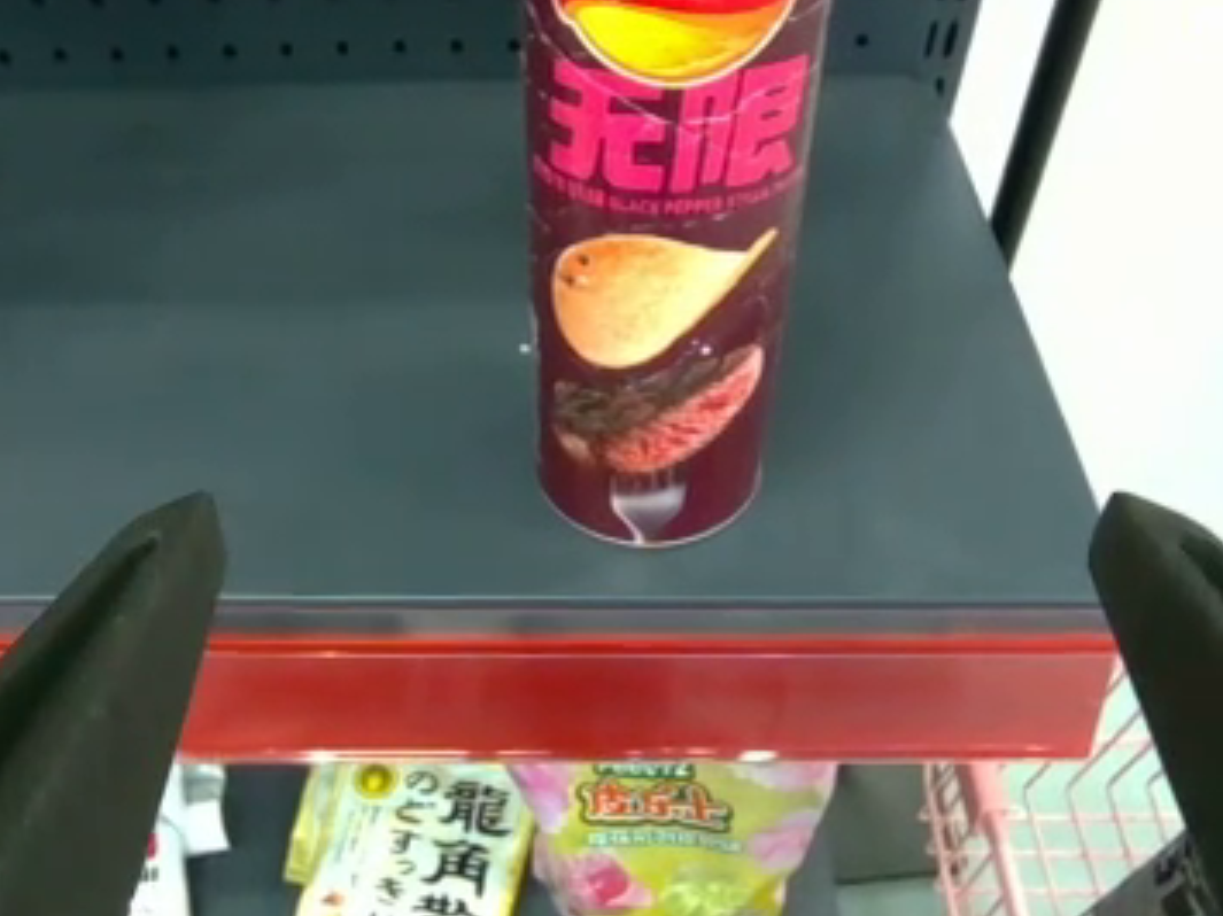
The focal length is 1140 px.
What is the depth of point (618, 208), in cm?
22.9
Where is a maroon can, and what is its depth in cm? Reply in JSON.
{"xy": [673, 36], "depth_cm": 20.1}
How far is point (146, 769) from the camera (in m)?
0.107
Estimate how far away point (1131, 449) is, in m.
1.755
